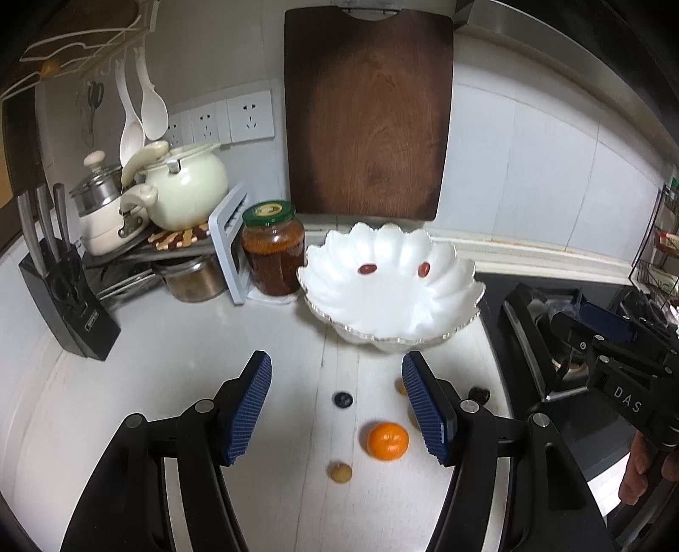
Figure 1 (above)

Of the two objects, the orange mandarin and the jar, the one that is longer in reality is the jar.
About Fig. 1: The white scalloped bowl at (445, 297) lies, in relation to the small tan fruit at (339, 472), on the right side of it in the image.
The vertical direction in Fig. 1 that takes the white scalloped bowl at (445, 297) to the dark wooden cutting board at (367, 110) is up.
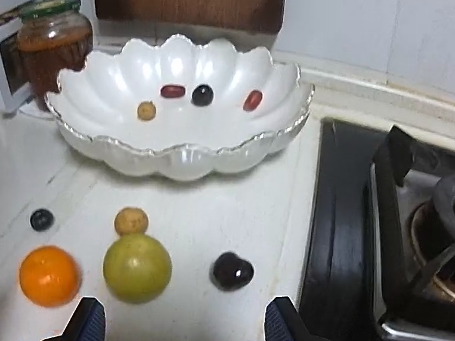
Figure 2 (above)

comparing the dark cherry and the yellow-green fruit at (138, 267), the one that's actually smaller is the dark cherry.
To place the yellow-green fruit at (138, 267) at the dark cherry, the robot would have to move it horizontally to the right in the image.
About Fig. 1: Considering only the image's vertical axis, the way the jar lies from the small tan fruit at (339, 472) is up.
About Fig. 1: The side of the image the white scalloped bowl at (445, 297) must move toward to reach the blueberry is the left.
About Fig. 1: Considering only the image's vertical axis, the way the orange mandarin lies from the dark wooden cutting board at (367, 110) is down.
